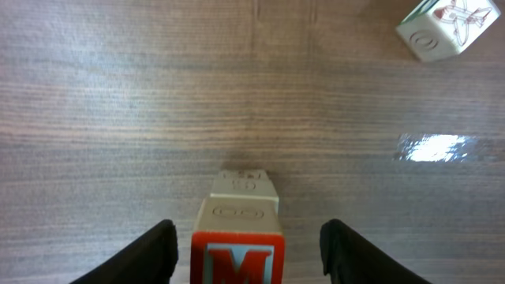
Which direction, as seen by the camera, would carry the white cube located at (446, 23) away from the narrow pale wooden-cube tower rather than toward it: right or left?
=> Right.
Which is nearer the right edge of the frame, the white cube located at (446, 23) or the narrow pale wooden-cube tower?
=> The white cube.
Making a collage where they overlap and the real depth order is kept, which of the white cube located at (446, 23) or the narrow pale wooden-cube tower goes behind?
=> The white cube.
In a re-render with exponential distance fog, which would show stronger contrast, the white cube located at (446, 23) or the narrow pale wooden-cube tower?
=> The narrow pale wooden-cube tower.
